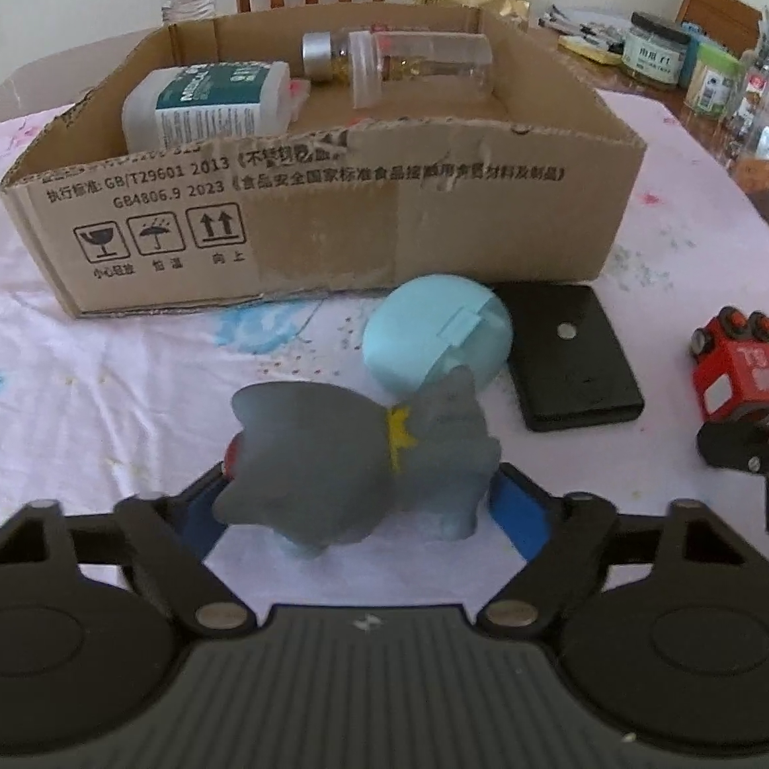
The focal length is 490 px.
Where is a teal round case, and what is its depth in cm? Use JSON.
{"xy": [431, 332], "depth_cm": 16.8}
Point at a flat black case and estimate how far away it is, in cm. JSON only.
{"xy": [570, 360], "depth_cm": 17.8}
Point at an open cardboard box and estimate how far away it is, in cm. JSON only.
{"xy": [305, 219], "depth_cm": 17.0}
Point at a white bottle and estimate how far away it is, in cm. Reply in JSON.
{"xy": [207, 102], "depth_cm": 20.9}
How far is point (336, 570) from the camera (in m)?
0.14
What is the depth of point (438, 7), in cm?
30.4
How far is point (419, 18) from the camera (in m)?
0.31
